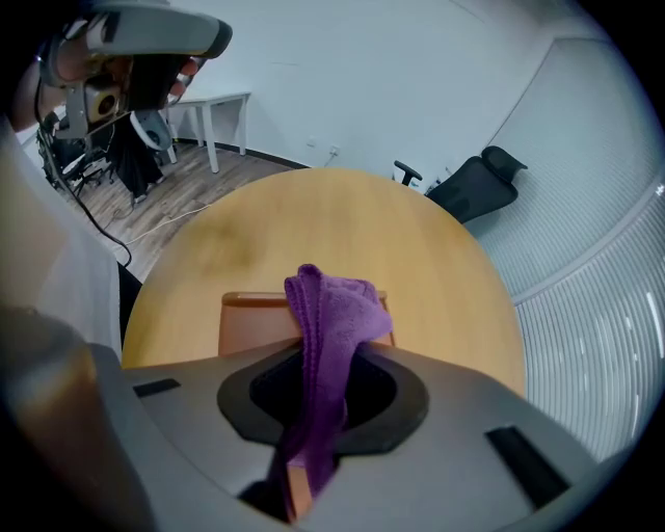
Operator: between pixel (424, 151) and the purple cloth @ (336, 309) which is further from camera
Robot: pixel (424, 151)
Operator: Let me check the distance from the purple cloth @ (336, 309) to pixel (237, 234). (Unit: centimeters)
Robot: 21.0 centimeters
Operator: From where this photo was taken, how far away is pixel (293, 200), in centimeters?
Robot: 29.3 centimeters
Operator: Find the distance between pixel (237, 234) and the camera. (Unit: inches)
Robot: 8.6 inches
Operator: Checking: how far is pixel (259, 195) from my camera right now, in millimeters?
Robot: 273 millimeters
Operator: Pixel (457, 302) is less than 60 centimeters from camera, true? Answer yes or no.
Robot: yes
